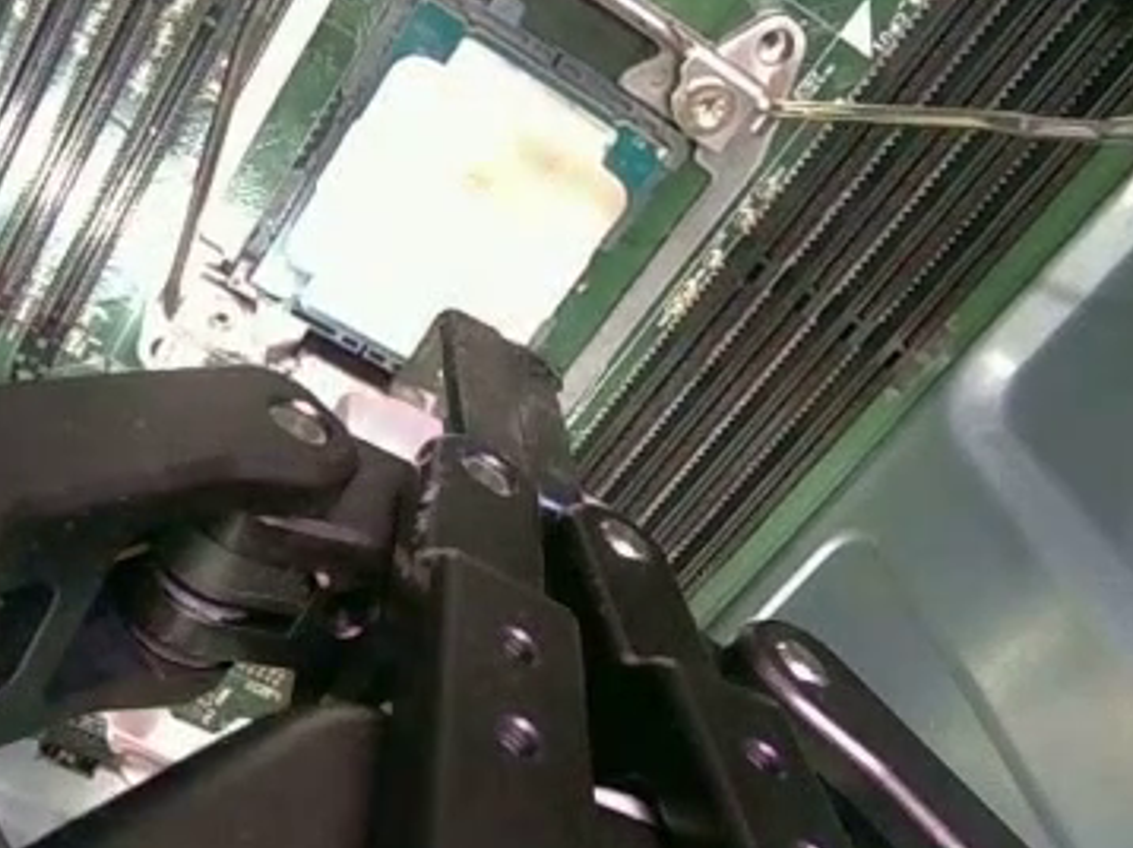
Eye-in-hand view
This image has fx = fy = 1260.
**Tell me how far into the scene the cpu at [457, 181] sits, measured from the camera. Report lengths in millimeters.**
Around 194 millimeters.

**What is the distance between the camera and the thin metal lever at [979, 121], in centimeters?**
Around 19.3 centimeters.

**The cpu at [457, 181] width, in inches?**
Around 1.7 inches.

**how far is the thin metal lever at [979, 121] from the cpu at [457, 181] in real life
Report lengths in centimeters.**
Around 8.2 centimeters.

